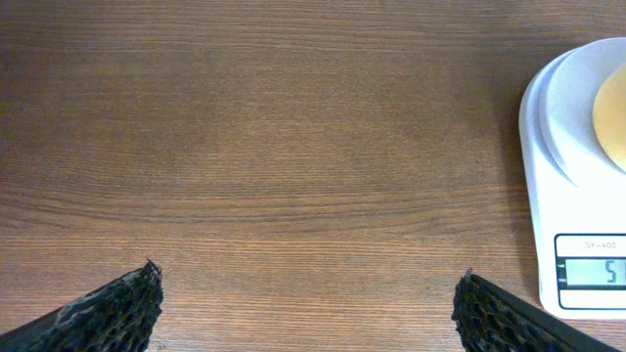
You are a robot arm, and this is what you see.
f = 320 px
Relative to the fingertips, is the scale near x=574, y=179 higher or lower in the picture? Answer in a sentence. In the picture, the scale near x=574, y=179 appears higher than the fingertips.
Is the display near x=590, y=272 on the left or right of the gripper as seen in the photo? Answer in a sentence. To bring the tool in line with the display near x=590, y=272, nudge it right.
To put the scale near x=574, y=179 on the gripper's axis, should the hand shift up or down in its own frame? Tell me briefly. You'd move down.
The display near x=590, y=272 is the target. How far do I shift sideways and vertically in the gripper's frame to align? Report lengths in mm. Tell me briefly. It's 207 mm to the right and 95 mm down.
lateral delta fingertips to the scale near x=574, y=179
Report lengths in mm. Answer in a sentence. The lateral shift required before the jaws line up with the scale near x=574, y=179 is 200 mm to the right.
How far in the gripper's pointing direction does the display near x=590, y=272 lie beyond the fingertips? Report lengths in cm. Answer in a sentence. In the pointing direction, the distance still to close between the jaws and the display near x=590, y=272 is 10.9 cm.
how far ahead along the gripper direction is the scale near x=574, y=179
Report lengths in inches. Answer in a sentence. The remaining forward travel before the fingers are even with the scale near x=574, y=179 is 5.7 in.
